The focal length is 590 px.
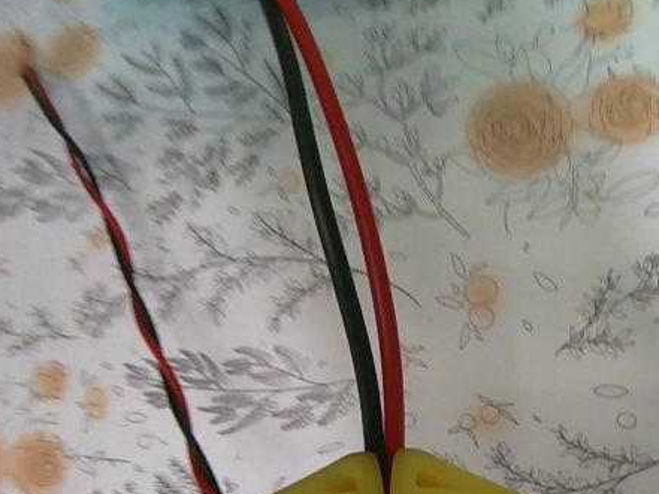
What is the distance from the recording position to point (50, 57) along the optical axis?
307mm

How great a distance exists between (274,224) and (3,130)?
16.0 cm

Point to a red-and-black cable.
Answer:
[360, 190]

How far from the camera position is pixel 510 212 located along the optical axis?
221 millimetres

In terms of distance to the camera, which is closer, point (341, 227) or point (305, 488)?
point (305, 488)

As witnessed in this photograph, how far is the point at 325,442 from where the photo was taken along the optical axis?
230 millimetres

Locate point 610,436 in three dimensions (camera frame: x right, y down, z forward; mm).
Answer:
(100, 67, 197)

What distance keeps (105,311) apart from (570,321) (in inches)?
7.91

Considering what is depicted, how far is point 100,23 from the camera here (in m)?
0.299

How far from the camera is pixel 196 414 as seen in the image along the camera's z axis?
0.250 m

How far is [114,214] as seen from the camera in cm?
27.9

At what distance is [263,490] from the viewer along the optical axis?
0.235 m

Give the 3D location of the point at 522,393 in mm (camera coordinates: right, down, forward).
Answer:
(71, 54, 209)

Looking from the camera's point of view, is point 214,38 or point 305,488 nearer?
point 305,488

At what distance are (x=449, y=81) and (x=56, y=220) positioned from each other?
195 millimetres

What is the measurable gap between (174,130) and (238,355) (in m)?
0.108

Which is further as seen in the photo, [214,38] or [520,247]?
[214,38]

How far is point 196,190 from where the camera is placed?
26.7 centimetres
